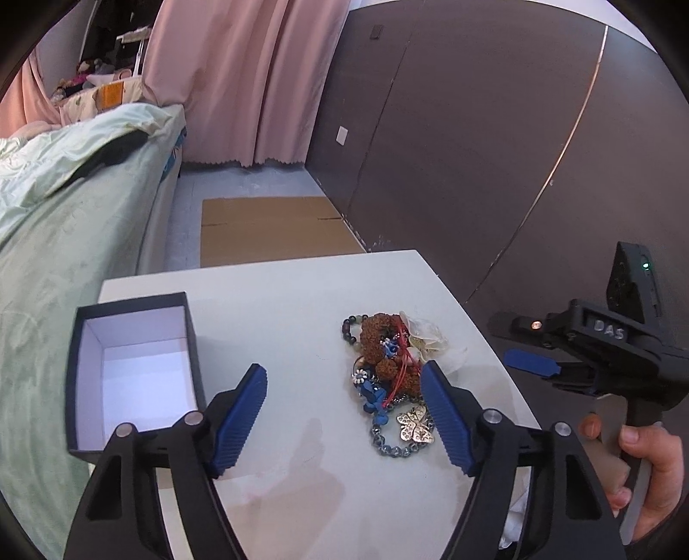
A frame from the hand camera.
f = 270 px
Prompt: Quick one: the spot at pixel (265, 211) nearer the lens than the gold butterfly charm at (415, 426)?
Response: no

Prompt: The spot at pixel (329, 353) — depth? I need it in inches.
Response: roughly 9.9 inches

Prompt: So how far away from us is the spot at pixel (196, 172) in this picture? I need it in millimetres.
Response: roughly 1340 millimetres

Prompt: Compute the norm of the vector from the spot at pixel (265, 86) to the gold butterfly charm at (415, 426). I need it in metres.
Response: roughly 1.637 metres

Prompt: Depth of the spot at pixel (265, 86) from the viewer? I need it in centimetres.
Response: roughly 109.1 centimetres

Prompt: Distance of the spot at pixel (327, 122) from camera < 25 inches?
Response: no

